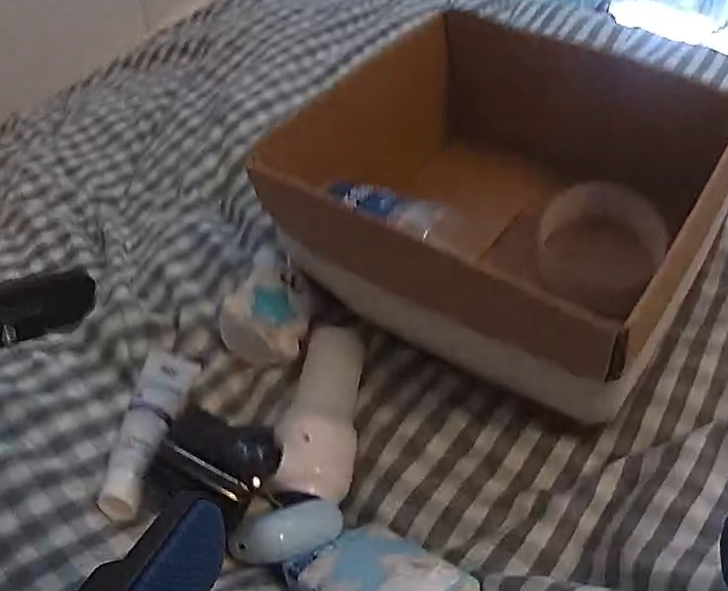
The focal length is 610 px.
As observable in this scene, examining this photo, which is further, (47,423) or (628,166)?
(628,166)

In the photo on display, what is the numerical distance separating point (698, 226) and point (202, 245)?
1.011 ft

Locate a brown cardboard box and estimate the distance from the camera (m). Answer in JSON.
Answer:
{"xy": [457, 306], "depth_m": 0.274}

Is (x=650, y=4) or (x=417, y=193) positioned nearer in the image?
(x=417, y=193)

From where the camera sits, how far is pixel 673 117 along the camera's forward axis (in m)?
0.324

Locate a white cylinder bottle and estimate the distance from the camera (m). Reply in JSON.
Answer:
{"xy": [323, 410], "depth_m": 0.309}

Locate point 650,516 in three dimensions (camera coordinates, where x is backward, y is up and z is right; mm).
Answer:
(-239, -99, 125)

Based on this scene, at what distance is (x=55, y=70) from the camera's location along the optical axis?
74.1 centimetres

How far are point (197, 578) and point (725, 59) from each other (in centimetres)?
61.5

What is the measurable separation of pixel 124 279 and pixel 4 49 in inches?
21.27

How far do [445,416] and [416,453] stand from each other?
2.8 centimetres

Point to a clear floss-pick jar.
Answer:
[601, 246]

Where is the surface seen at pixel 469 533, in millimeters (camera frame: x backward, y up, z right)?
(-271, -112, 48)

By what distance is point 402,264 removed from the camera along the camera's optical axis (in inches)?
11.02

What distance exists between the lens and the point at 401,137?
0.415m

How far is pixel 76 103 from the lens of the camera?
2.025 feet

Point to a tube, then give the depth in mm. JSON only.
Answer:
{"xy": [145, 420], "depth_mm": 302}

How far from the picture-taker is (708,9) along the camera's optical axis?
1.938m

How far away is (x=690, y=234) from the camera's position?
9.65 inches

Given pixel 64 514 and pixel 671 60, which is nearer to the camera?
pixel 64 514

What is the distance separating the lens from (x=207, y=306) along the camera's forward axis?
382 millimetres
